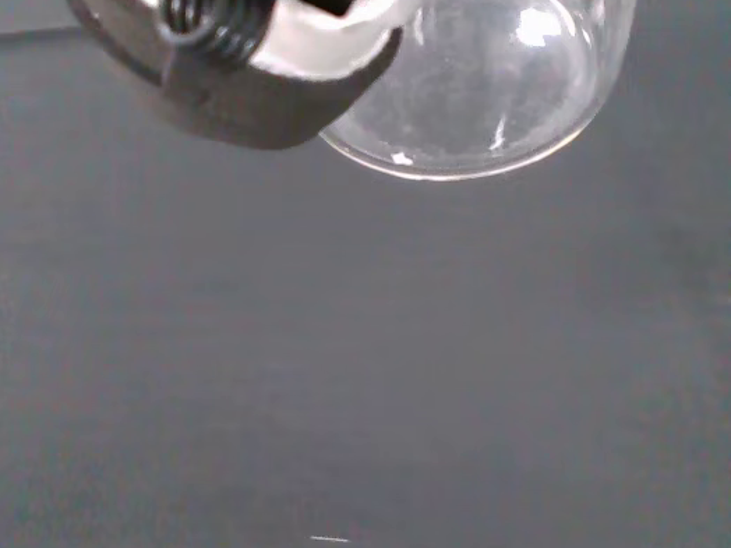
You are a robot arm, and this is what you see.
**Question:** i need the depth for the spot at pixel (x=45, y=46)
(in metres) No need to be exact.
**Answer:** 0.44 metres.

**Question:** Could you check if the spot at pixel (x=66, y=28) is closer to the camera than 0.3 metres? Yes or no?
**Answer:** No.

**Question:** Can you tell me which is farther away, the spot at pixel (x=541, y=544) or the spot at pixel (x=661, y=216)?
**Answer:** The spot at pixel (x=661, y=216) is the farther one.

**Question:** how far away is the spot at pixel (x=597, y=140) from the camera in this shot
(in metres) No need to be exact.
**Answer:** Close to 0.38 metres.

